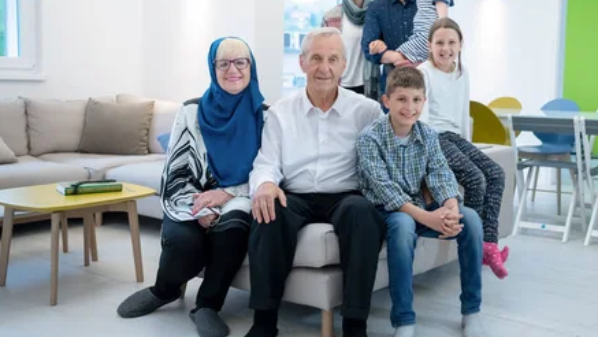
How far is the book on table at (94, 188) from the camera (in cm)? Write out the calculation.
Edge pixels: (56, 189), (122, 185)
True size ≈ 30.0 cm
Apparent size = √((122 - 56)² + (189 - 185)²) = 66 px
Focal length ≈ 680 px
Depth = focal length × true size / apparent size = 680 × 30.0 / 66 = 309.1 cm
